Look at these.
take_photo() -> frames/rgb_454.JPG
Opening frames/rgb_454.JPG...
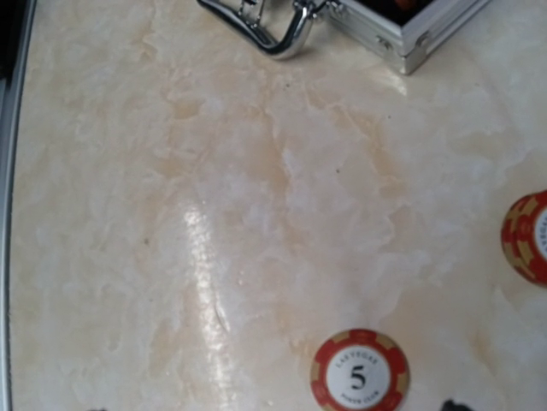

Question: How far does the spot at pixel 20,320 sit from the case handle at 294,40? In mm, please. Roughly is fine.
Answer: About 229 mm.

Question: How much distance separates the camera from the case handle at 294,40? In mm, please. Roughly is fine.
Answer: About 221 mm.

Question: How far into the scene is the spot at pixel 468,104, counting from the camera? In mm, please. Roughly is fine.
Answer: About 197 mm.

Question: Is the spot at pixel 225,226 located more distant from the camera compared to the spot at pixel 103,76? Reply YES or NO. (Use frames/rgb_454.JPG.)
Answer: NO.

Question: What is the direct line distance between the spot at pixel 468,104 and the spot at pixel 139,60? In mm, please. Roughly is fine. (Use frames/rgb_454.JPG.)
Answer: About 208 mm.

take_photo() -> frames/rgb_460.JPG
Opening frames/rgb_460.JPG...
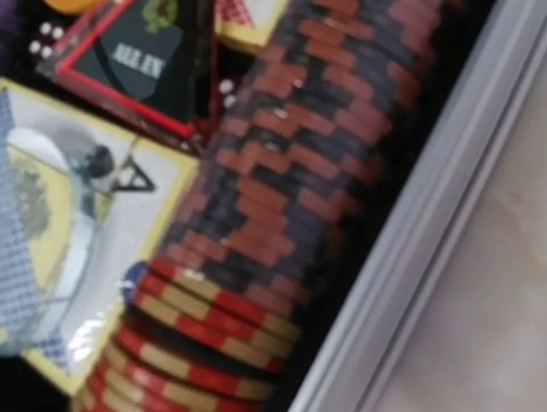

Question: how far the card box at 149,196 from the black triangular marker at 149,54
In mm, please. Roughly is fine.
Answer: About 40 mm.

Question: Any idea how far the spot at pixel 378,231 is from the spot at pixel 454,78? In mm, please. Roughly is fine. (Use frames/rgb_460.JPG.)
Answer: About 36 mm.

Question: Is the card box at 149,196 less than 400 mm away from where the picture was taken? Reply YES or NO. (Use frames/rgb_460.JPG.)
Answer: YES.

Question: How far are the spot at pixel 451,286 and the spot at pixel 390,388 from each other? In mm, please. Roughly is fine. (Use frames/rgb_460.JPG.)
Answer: About 27 mm.

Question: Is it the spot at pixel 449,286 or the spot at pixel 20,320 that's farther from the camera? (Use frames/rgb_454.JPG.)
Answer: The spot at pixel 20,320.

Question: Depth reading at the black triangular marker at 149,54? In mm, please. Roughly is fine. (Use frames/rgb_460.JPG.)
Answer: About 189 mm.

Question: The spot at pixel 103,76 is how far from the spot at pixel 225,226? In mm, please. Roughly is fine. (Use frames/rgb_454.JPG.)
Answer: About 155 mm.

